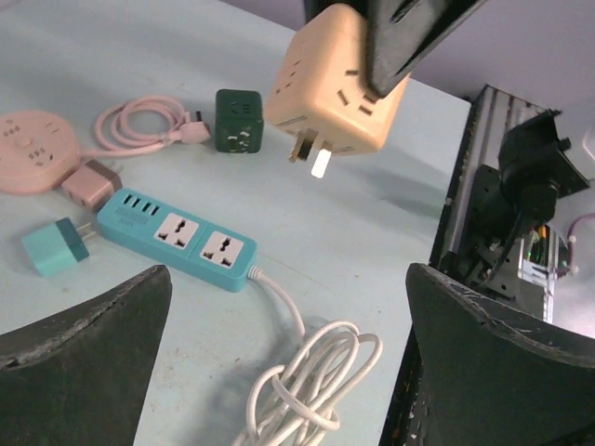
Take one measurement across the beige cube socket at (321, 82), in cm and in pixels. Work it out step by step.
True size ≈ 7.6 cm
Opposite edges: (291, 42), (374, 152)
Apparent size = sqrt((374 - 291)^2 + (152 - 42)^2) = 138 px
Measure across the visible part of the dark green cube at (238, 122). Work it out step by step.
True size ≈ 7.5 cm
Opposite edges: (238, 153), (240, 90)
Apparent size = sqrt((240 - 238)^2 + (153 - 90)^2) = 63 px
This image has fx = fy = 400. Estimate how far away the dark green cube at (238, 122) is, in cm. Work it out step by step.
Distance from the camera = focal length * true size / apparent size = 400 * 7.5 / 63 = 47.6 cm
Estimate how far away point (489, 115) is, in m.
0.648
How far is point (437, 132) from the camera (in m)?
0.603
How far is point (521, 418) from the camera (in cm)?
7.5
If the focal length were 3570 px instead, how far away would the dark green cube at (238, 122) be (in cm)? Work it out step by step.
Distance from the camera = focal length * true size / apparent size = 3570 * 7.5 / 63 = 425.0 cm
